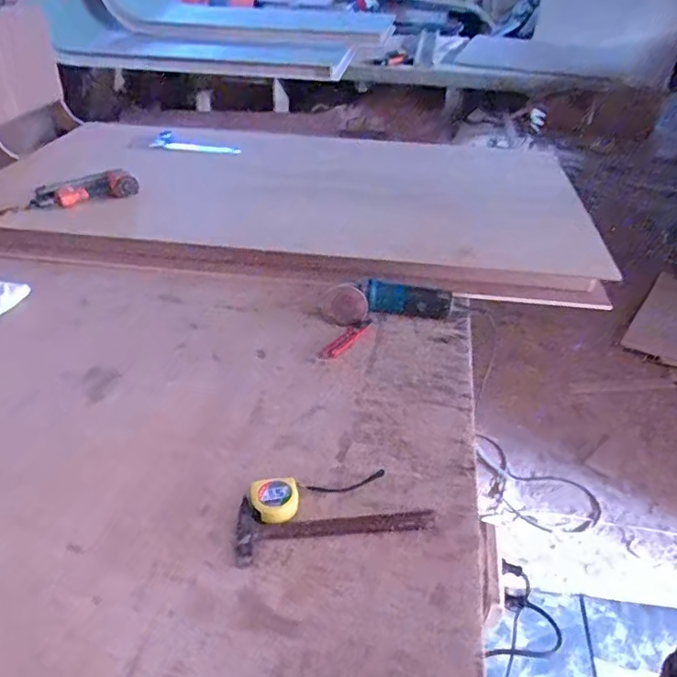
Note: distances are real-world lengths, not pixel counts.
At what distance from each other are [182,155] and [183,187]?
0.119m

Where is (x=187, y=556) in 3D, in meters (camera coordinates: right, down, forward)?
(-0.198, 0.285, 0.748)

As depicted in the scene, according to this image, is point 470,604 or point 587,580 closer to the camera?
point 470,604

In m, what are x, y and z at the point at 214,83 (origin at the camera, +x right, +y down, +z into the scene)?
(-0.583, -1.194, 2.678)

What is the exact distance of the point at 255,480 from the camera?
85.4cm

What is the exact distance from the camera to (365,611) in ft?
2.313

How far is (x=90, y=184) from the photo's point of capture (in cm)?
130.2

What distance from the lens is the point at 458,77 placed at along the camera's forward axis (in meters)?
2.383

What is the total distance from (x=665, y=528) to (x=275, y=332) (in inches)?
53.97

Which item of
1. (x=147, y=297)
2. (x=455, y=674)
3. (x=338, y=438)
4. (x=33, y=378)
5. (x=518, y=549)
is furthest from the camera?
(x=518, y=549)

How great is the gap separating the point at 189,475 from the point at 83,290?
0.522m

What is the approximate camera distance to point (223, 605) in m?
0.701

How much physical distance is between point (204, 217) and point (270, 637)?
149.2 centimetres

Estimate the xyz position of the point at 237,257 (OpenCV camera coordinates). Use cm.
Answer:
(-23.4, -18.7, 131.6)

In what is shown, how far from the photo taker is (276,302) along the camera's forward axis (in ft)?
3.959

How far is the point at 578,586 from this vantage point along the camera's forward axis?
1.577 m

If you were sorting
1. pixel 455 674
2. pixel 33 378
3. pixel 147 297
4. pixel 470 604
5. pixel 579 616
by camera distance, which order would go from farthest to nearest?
pixel 579 616 > pixel 147 297 > pixel 33 378 > pixel 470 604 > pixel 455 674

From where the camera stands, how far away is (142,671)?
634 millimetres

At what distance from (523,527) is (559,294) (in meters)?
0.810

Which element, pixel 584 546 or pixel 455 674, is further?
pixel 584 546

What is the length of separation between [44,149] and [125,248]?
1.870ft

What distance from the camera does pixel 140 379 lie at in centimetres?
103.9

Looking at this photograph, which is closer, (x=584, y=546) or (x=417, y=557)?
(x=417, y=557)
